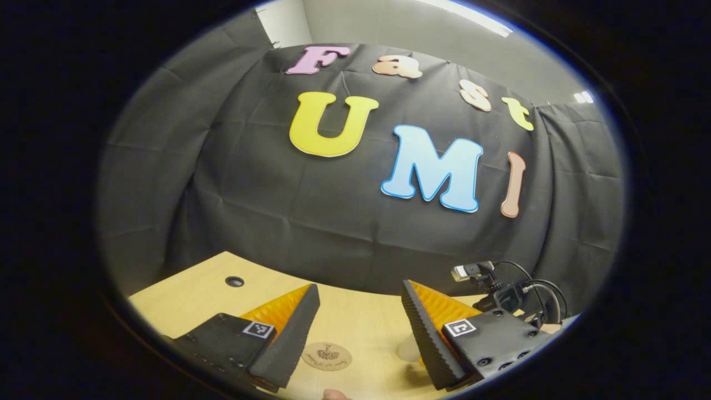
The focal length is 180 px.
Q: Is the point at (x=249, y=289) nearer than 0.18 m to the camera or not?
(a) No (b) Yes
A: (a) No
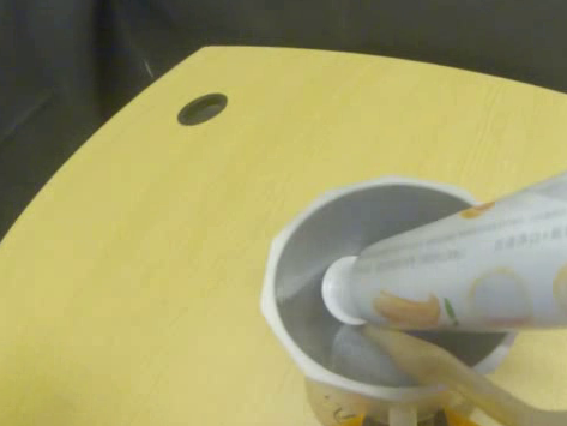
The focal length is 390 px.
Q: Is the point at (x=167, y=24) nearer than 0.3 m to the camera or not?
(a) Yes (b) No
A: (b) No
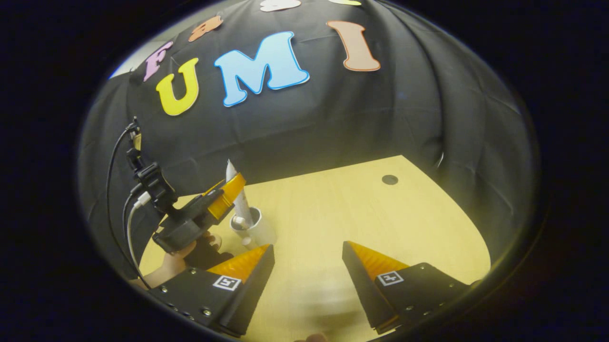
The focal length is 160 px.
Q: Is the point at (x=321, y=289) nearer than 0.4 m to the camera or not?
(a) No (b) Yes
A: (b) Yes
